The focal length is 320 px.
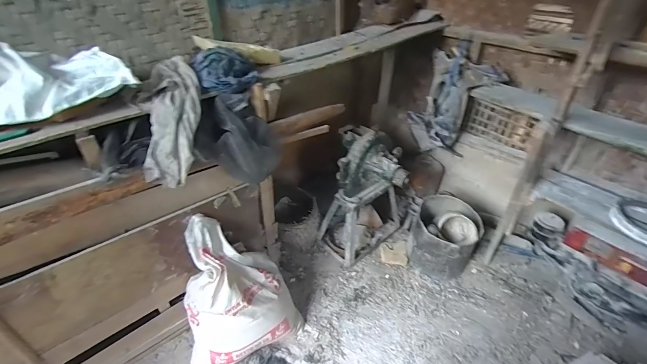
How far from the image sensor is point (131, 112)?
943 mm

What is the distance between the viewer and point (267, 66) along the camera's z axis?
4.470 ft

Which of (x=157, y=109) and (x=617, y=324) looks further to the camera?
(x=617, y=324)

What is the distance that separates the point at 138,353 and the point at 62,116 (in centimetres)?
101.4

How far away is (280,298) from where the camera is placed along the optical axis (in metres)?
1.420

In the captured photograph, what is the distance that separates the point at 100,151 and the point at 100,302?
0.548 meters

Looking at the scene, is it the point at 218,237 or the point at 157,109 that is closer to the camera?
the point at 157,109

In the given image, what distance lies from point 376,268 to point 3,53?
173.8 cm

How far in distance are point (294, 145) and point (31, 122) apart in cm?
130.6

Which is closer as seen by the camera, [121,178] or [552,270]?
[121,178]

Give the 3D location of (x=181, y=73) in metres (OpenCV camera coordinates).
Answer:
(-0.491, -0.376, 1.073)

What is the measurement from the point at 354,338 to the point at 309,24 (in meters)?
1.584

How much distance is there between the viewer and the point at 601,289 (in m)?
1.556

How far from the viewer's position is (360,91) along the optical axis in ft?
7.263

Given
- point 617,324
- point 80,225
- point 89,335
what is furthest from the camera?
point 617,324

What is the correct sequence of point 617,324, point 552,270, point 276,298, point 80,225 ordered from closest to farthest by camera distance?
point 80,225 < point 276,298 < point 617,324 < point 552,270

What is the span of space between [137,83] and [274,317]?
104.1 centimetres

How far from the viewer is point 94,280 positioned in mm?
1027

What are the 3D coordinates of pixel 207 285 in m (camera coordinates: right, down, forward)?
(-0.449, 0.395, 1.213)

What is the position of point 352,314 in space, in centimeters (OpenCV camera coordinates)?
(14.0, 65.8, 161.2)

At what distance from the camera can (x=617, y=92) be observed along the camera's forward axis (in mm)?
1503

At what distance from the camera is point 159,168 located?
97.5 centimetres

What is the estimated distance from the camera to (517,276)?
191.9cm
